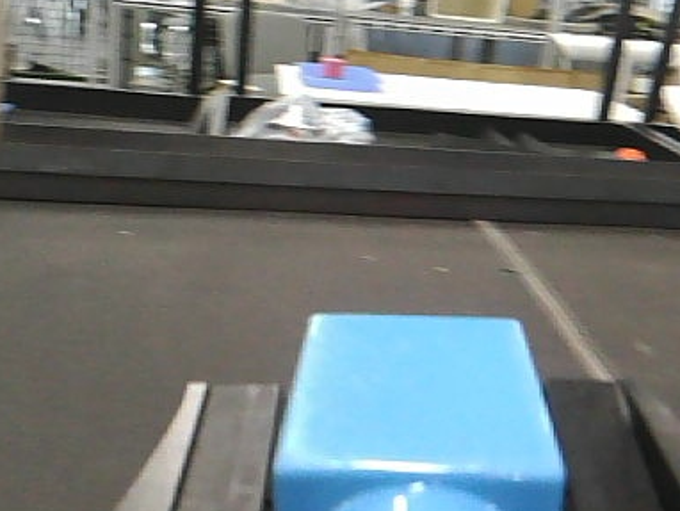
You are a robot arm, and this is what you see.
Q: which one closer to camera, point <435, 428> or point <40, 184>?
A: point <435, 428>
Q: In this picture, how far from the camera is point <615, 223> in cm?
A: 129.4
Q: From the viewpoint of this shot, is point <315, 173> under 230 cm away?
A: Yes.
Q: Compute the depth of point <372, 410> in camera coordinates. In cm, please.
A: 9.7
